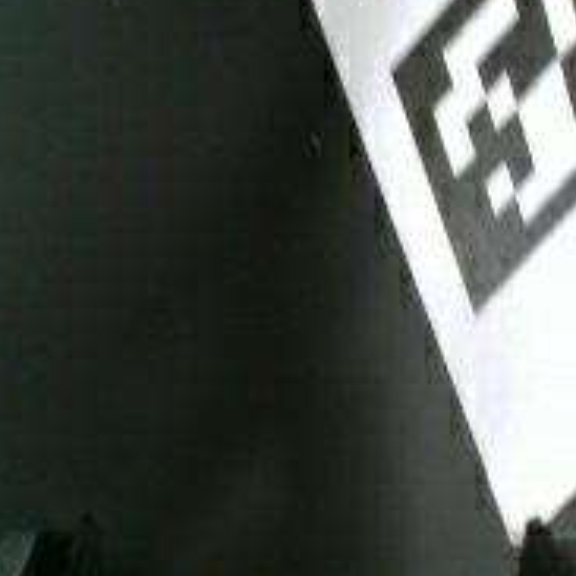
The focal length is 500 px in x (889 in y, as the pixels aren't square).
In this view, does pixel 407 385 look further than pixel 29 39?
Yes

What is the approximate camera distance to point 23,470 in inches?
5.68

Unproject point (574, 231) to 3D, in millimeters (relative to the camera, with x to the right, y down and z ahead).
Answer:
(80, -9, 141)

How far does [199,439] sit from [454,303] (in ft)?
0.253

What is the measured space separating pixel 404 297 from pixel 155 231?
0.229 feet

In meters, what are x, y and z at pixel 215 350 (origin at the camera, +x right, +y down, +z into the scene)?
(-0.021, 0.010, 0.141)

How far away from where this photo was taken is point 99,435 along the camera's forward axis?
0.144 metres

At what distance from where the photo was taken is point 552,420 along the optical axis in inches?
6.00

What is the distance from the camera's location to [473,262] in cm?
14.1

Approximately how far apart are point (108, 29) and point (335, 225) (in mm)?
64

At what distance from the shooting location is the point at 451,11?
12.7cm

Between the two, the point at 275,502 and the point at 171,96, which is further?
the point at 275,502

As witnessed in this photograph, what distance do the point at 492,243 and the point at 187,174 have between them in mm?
84

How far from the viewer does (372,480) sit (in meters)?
0.153

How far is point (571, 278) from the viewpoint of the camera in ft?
0.471

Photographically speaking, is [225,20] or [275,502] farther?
[275,502]

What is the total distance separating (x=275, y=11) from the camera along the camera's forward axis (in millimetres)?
124

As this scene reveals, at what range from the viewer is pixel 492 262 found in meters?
0.141

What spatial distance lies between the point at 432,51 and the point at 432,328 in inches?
1.72

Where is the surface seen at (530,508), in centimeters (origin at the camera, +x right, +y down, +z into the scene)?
(7.6, 3.9, 15.8)

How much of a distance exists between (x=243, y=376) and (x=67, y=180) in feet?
0.182
